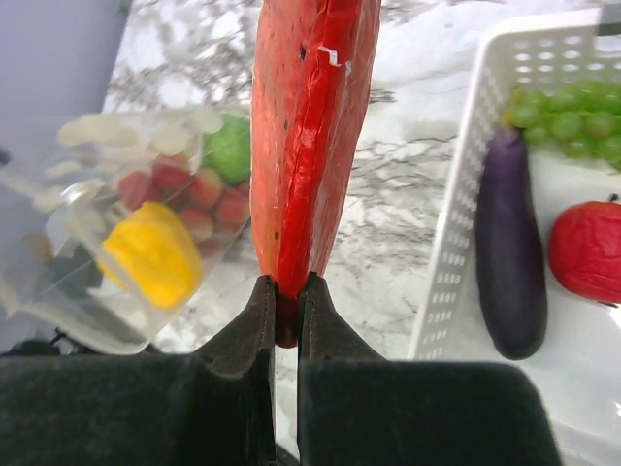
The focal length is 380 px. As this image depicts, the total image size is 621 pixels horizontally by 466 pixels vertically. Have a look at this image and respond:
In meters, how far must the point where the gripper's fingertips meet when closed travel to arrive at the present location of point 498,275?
0.18

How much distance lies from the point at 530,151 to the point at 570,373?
169 millimetres

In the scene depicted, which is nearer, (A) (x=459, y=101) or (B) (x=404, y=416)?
(B) (x=404, y=416)

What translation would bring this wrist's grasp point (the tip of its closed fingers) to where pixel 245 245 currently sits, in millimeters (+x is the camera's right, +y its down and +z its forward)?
(-77, -8, 310)

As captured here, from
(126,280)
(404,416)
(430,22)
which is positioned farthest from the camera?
(430,22)

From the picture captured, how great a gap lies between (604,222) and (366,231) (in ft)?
0.64

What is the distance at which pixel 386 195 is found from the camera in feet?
1.21

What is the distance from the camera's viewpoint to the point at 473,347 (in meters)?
0.31

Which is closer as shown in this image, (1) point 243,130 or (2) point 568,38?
(2) point 568,38

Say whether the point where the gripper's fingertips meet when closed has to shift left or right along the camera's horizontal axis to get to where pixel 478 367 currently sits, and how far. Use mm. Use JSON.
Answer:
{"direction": "right", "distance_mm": 20}

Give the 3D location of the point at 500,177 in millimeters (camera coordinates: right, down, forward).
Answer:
(138, -43, 278)

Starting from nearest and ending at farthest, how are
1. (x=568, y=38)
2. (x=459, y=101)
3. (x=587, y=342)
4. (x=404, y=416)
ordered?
(x=404, y=416)
(x=568, y=38)
(x=587, y=342)
(x=459, y=101)

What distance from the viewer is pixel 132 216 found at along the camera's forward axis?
325mm

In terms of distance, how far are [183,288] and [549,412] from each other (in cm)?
30.6

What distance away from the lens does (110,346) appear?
0.30 m

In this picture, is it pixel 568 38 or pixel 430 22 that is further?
pixel 430 22

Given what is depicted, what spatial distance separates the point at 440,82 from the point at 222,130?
0.696ft

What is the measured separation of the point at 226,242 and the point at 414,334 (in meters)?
0.24

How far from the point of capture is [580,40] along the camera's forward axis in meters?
0.24

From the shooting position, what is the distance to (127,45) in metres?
0.65

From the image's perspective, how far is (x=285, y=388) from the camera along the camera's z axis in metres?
0.04

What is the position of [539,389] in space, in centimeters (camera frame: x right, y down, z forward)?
(17.0, 11.6, 28.3)

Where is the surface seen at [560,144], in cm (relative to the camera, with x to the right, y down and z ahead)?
(18.0, -6.7, 27.3)

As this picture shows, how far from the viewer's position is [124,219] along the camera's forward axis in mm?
322

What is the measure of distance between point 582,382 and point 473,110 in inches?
8.21

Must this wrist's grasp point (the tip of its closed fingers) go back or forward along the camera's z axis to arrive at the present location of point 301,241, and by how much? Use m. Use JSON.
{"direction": "back", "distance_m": 0.033}

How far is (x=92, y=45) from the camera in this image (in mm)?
682
